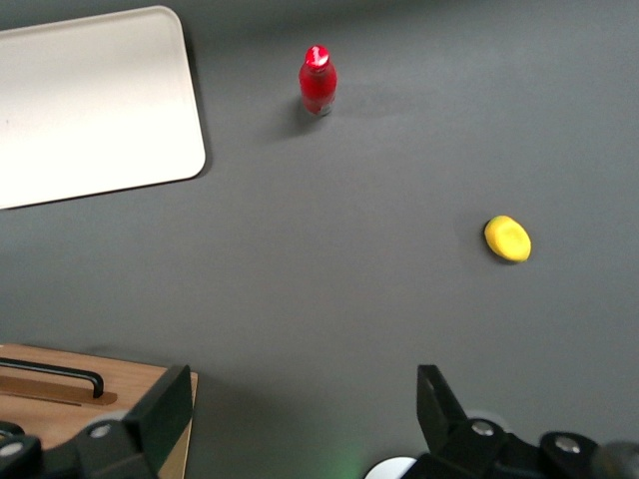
### If each half of the frame held a separate inventory, which half's inventory, right or left, would contain the handle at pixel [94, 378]?
Left.

### Sorting by position in the frame with the highest in the image listed first, which of the handle or the yellow lemon comes first?
The yellow lemon.

### To get the red bottle at pixel [318, 74] sliding toward the handle, which side of it do I hit, left or right, camera view?
Right.

### If someone meant to list the yellow lemon and the red bottle at pixel [318, 74] from right to left but mistakenly went left to right, which would they name first, the red bottle at pixel [318, 74] or the yellow lemon?
The red bottle.

### Scanning the photo bottom row first and moving up, which gets encountered earlier, the red bottle at pixel [318, 74] or the handle?
The handle.

